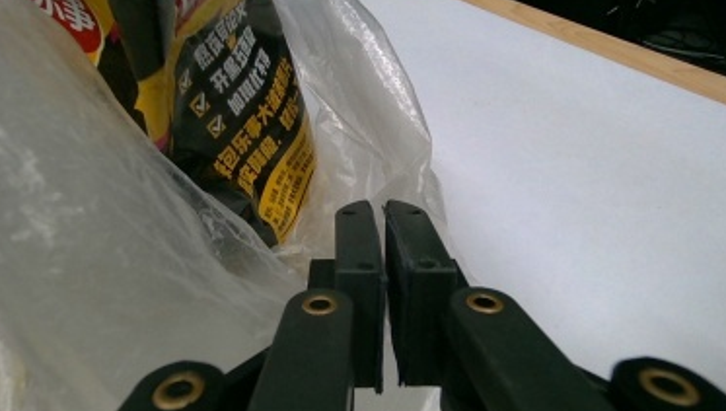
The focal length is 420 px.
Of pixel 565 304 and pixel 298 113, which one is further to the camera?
pixel 565 304

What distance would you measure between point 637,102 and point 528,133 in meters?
0.086

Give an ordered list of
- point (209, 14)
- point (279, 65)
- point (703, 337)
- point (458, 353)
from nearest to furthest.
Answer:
point (458, 353) → point (209, 14) → point (279, 65) → point (703, 337)

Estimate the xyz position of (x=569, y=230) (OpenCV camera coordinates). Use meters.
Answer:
(0.111, 0.014, 0.233)

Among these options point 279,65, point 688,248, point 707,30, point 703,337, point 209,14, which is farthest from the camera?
point 707,30

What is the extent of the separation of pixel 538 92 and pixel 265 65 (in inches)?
9.40

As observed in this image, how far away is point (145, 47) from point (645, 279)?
0.763 ft

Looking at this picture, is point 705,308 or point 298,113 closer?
point 298,113

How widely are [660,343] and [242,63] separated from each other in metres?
0.207

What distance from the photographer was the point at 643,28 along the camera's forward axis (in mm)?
1558

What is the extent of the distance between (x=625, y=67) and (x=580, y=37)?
76mm

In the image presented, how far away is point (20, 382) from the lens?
183mm

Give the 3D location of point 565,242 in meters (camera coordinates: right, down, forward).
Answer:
(0.107, 0.020, 0.228)

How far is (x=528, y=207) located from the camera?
246mm

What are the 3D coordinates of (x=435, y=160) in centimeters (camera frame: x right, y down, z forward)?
(4.6, -2.9, 27.6)

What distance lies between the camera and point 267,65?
0.496 ft

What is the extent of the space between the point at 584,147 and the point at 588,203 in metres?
0.051

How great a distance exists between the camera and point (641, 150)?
272 millimetres

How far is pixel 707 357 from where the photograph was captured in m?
0.185

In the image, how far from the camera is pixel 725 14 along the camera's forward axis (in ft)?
4.724

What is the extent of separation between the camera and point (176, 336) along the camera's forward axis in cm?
17.8

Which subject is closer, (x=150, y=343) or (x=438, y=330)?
(x=438, y=330)

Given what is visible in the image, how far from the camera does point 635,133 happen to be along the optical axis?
28.3cm
